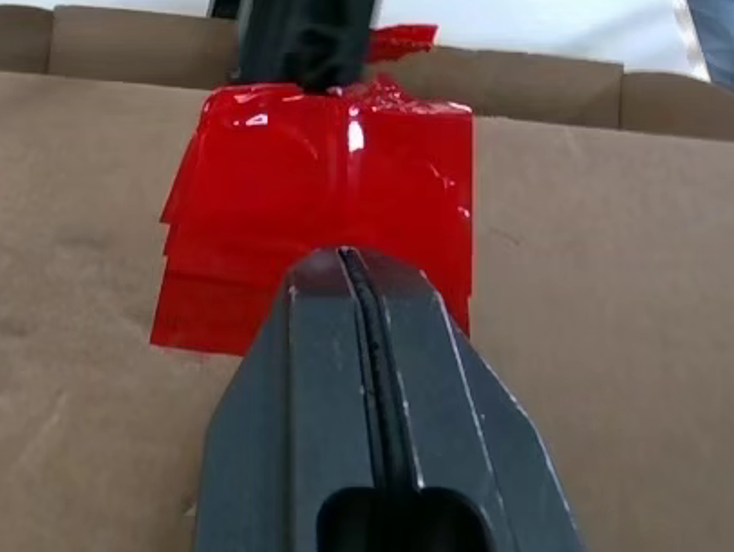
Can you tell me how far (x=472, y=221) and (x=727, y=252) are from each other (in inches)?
1.55

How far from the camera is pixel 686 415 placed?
0.340ft

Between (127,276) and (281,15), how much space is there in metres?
0.063

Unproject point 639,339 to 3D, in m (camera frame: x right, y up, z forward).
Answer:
(0.039, -0.009, 0.108)

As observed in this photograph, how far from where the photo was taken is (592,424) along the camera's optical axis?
10.1cm

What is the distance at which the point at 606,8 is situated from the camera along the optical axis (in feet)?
0.832

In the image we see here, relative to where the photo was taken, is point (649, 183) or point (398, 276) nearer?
point (398, 276)

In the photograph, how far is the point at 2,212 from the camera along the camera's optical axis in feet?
0.349

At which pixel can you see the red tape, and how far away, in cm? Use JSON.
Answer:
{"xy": [313, 199], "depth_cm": 10.5}

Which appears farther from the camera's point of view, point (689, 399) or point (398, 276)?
point (689, 399)

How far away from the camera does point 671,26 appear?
0.830 feet

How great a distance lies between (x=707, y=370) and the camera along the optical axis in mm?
107

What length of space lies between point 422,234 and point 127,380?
0.152ft

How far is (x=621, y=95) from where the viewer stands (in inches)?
6.60

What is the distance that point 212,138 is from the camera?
11.0 cm

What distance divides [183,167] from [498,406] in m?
0.066

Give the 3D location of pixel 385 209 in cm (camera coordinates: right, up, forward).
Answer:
(0.2, 1.0, 10.6)
